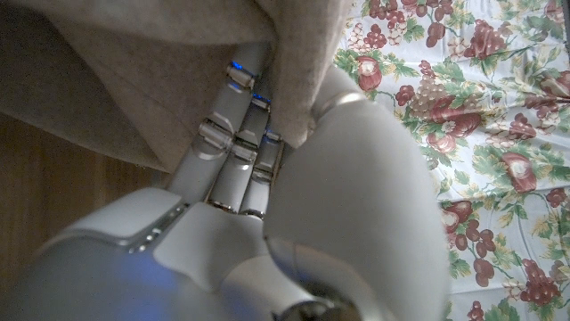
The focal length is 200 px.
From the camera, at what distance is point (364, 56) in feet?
1.68

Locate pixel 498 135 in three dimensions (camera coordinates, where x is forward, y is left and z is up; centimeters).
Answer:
(49.5, -54.4, 7.0)

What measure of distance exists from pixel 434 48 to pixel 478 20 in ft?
0.37

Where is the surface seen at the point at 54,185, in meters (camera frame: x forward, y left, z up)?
(0.157, 0.180, -0.015)

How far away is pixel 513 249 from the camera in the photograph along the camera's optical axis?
18.31 inches

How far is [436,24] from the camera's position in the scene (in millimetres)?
514

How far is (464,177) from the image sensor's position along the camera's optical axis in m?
0.47

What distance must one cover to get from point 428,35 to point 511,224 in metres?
0.48

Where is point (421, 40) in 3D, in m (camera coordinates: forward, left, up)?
(0.521, -0.371, 0.304)

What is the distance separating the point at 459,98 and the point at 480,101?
0.158 feet

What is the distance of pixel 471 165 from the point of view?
0.48 metres

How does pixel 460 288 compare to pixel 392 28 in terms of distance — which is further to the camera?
pixel 392 28

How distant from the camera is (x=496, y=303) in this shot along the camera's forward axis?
45.0cm

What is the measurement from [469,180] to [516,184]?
0.306 feet

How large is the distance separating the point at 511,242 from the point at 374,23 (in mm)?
605

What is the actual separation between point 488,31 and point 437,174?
1.162 ft

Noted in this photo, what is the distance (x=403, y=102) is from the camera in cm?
49.9

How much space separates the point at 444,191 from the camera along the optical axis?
47.1 cm

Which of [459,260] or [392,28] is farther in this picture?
[392,28]

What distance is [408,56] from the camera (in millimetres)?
520
